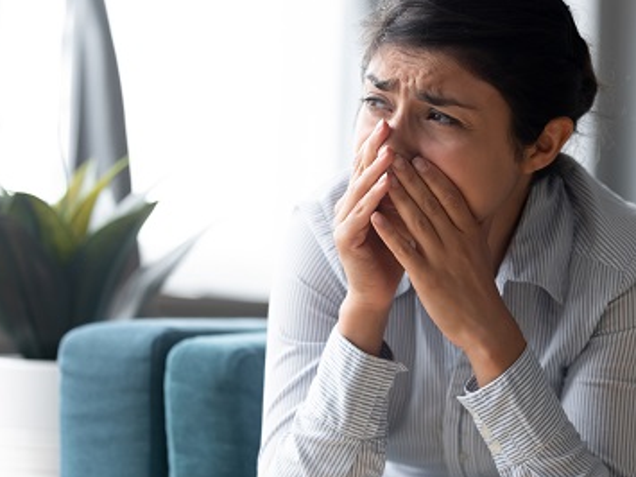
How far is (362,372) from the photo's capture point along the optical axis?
1333mm

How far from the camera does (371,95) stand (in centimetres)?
137

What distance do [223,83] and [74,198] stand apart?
1326 millimetres

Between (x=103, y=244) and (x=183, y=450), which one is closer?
(x=183, y=450)

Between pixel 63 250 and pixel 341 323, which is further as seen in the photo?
pixel 63 250

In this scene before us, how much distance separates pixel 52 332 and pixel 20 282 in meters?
0.09

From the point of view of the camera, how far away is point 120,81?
281 cm

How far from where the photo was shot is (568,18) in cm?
141

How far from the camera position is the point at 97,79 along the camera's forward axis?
2626mm

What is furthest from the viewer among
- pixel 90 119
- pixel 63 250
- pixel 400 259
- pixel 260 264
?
pixel 260 264

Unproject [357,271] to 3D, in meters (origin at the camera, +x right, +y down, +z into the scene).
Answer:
(0.04, 0.03, 1.36)

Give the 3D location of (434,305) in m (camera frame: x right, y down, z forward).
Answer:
(0.12, 0.07, 1.34)

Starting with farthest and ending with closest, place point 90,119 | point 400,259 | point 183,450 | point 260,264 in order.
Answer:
1. point 260,264
2. point 90,119
3. point 183,450
4. point 400,259

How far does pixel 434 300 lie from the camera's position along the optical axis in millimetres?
1340

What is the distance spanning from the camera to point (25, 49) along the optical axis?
2850mm

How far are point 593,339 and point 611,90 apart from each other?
1.12 feet

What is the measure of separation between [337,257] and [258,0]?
6.79 ft

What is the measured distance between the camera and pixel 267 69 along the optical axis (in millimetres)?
3455

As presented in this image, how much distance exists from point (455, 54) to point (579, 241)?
288 mm

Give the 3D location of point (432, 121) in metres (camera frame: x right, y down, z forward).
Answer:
(0.12, -0.12, 1.35)

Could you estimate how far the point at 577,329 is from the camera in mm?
1443

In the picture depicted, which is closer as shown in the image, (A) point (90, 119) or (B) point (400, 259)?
(B) point (400, 259)

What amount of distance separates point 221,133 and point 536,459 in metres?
2.09
